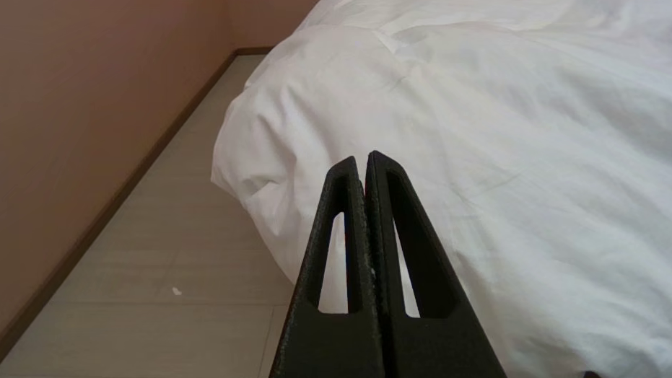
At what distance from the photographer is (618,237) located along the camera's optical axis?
0.383 metres

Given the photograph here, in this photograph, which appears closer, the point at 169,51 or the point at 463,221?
the point at 463,221

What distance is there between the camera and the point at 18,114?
3.563ft

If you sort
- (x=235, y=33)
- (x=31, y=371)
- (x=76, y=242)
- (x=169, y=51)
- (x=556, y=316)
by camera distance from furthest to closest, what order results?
(x=235, y=33) → (x=169, y=51) → (x=76, y=242) → (x=31, y=371) → (x=556, y=316)

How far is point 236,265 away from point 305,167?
75.4 centimetres

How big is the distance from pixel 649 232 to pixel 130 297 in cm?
104.5

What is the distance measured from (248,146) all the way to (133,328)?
28.37 inches

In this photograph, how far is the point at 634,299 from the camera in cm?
37.0

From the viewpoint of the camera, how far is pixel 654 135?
421mm

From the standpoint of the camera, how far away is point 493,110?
44.1 cm

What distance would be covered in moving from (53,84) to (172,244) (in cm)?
52.0

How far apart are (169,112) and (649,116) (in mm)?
1637

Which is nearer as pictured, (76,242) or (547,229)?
(547,229)

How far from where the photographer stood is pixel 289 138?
1.547ft

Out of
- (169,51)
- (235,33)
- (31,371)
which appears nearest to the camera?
(31,371)

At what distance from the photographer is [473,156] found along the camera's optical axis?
16.28 inches

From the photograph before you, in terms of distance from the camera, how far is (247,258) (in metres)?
1.146

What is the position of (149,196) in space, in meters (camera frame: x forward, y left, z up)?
(1.343, 0.542, -0.022)

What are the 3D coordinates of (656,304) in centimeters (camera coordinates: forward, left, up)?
(37.4, -25.3, -9.1)

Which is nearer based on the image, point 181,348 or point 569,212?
point 569,212

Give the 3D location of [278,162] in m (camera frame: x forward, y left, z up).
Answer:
(0.467, 0.058, 0.026)

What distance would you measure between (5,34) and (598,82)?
1213 millimetres

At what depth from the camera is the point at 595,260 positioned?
37.2 centimetres
